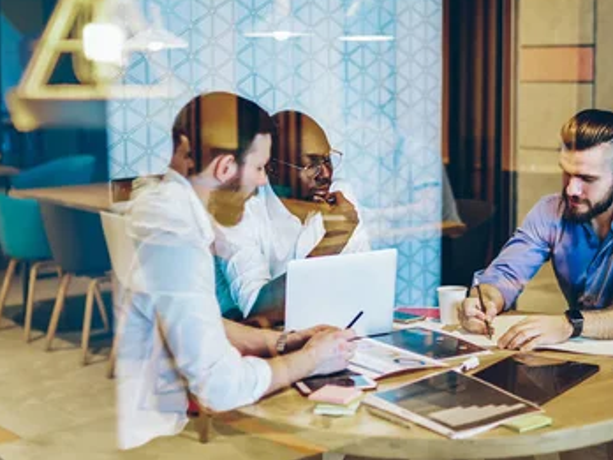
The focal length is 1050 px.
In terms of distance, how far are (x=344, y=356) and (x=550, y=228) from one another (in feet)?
3.79

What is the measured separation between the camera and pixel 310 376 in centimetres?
228

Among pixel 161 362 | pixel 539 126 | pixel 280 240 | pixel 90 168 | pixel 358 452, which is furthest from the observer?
pixel 90 168

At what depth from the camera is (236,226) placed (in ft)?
12.2

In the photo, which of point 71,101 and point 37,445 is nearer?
point 37,445

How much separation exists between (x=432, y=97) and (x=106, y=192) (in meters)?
1.67

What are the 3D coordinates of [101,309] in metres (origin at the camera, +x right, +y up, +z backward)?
(-1.01, -0.39, -5.26)

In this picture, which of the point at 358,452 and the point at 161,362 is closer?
the point at 358,452

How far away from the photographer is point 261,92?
14.7ft

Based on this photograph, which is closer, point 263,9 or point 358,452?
point 358,452

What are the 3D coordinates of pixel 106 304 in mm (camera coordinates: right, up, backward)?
(-977, -362, -5223)

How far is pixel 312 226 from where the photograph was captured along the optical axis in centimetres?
422

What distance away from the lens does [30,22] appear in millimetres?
6618

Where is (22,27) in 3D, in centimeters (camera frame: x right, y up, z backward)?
(-177, 127, -666)

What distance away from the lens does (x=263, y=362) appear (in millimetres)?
2213

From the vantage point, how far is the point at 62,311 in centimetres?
511

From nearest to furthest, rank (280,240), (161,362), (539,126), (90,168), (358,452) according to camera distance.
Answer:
(358,452)
(161,362)
(280,240)
(539,126)
(90,168)

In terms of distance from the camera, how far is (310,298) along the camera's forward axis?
2.45 m

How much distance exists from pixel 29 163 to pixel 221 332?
13.6 feet

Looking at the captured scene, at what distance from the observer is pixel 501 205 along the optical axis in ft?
16.4

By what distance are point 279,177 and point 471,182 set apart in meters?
1.16

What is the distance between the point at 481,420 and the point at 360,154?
3024 mm

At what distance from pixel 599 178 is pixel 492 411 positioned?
1.25 metres
